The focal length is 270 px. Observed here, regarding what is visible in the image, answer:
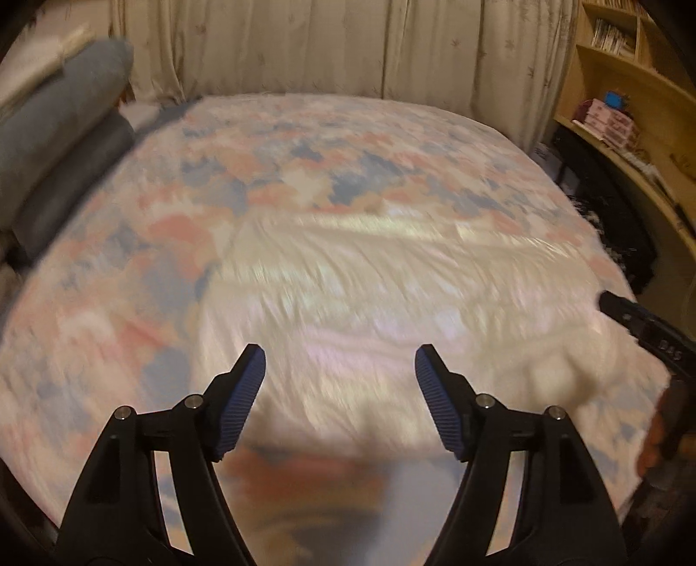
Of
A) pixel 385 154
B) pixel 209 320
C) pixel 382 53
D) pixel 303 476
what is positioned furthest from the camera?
pixel 382 53

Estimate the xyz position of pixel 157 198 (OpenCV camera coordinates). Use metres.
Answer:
(-0.440, -0.180, 0.501)

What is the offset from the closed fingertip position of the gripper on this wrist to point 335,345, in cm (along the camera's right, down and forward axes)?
(-1.0, 4.9, 17.9)

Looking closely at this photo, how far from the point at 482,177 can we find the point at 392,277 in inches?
23.41

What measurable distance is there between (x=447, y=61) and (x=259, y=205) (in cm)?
142.8

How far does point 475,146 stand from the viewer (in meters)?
0.914

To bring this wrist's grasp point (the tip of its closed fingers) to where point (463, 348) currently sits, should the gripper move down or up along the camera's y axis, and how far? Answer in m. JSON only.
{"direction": "down", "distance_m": 0.061}

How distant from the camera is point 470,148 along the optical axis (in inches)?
35.01

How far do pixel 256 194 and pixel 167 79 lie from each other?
1.436m

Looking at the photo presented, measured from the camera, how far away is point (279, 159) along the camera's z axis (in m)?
0.642

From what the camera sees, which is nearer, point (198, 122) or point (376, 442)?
point (376, 442)

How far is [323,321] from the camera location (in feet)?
1.077

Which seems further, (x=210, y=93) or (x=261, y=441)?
(x=210, y=93)

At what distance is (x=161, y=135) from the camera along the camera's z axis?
29.90 inches

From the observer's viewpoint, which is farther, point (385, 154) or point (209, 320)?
point (385, 154)

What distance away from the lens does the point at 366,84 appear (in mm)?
1243

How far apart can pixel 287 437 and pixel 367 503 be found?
0.115 metres

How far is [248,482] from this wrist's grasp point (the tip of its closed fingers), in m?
0.220

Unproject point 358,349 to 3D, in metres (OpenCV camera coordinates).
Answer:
(0.017, 0.089, 0.308)

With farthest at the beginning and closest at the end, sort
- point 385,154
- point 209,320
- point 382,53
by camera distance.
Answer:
point 382,53
point 385,154
point 209,320

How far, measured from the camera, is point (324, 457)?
0.764ft

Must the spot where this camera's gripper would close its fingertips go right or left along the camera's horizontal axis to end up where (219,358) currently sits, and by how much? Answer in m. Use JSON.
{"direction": "left", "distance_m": 0.153}

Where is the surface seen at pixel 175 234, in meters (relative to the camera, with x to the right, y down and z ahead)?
(-0.320, -0.077, 0.433)

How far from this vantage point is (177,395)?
0.251 metres

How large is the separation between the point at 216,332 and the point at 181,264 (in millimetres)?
158

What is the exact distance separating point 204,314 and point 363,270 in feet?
0.767

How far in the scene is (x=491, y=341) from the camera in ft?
1.069
